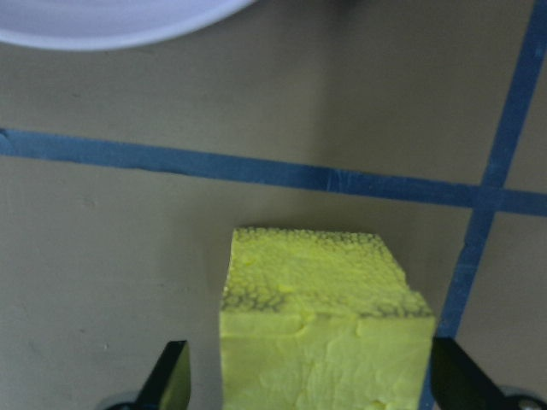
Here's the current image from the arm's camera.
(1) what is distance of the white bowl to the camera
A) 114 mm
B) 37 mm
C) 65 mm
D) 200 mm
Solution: A
